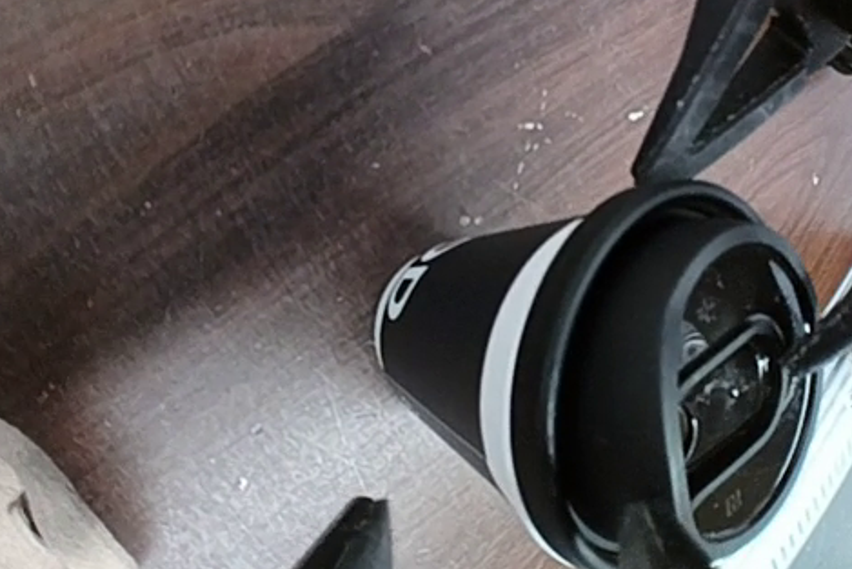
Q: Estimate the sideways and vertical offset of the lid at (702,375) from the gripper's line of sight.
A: right by 3.6 cm; up by 1.6 cm
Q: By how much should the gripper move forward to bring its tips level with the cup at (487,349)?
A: approx. 3.4 cm
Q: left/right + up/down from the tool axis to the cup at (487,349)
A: left by 0.4 cm; up by 1.3 cm
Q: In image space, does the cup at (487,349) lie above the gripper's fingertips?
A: yes
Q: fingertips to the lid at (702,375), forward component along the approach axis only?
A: approx. 2.1 cm
